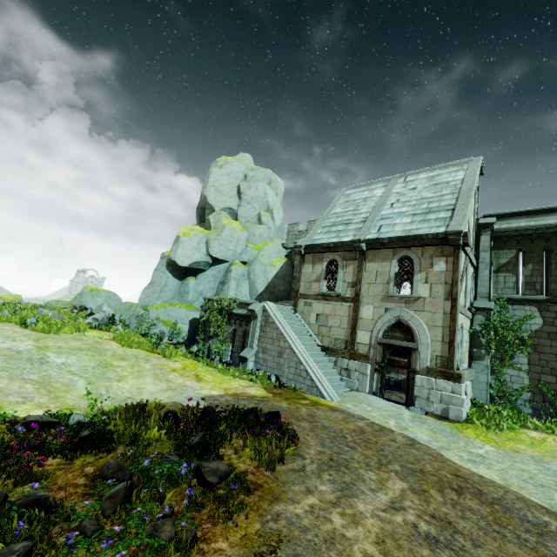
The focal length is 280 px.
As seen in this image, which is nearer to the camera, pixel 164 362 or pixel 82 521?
pixel 82 521

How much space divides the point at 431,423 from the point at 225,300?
1168 cm

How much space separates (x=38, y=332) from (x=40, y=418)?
688 cm

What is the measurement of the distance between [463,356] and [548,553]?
9453 mm

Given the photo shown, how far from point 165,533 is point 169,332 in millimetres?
16876

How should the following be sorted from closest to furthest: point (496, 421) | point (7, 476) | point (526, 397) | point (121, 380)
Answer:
point (7, 476), point (121, 380), point (496, 421), point (526, 397)

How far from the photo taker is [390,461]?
22.0 feet

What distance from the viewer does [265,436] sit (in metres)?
6.71

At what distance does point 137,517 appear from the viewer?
374cm

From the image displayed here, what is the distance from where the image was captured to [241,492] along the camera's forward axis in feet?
15.2

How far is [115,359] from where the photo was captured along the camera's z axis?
1067cm

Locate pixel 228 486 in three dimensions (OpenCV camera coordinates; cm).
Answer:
(-87, 359, 482)

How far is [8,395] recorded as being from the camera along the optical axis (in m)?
6.79

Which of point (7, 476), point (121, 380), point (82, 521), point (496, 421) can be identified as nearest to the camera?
point (82, 521)

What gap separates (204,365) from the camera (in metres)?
13.5

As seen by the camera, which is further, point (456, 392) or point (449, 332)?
point (449, 332)

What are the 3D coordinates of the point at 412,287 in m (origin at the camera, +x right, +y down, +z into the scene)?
(6.12, 0.42, 12.67)

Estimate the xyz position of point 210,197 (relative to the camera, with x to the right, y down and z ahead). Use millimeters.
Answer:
(-6305, -7510, 25703)

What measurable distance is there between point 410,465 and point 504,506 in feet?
5.75

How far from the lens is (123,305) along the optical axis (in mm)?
23125

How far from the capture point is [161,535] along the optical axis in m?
3.50

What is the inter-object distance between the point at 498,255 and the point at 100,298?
26.5 metres

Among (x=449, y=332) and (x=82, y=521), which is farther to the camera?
(x=449, y=332)
